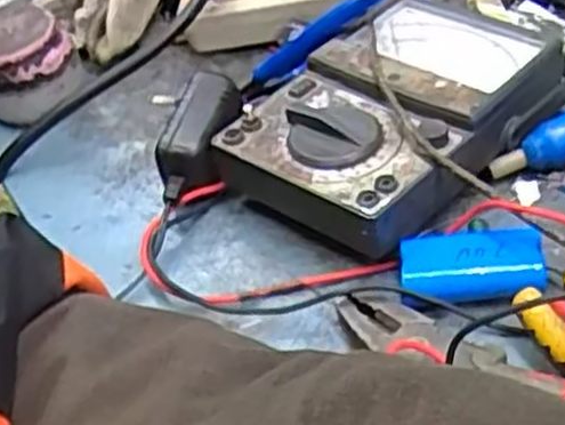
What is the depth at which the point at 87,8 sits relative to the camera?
0.61 metres

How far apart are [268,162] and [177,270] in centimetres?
7.1

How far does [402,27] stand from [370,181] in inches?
5.46

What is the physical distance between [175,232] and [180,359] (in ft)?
0.60

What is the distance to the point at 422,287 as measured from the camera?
0.40 m

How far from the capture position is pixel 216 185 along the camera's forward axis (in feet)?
1.59

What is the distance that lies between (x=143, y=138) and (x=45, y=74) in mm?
65

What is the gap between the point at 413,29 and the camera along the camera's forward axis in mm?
518

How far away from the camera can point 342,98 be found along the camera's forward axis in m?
0.48

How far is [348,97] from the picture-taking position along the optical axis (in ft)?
1.56

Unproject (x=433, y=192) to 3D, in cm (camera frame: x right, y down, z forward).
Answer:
(7.4, -1.0, 43.2)

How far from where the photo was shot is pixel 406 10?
52.8 cm

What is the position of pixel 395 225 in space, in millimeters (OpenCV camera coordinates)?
(52, 6, 410)

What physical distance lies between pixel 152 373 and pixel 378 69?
23.4 centimetres

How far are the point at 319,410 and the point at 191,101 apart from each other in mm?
279

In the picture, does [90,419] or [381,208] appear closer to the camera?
[90,419]

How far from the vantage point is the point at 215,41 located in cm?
61.1

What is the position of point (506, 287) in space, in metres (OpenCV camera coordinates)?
(0.101, 0.033, 0.391)

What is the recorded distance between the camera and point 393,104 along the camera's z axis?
46.0 centimetres
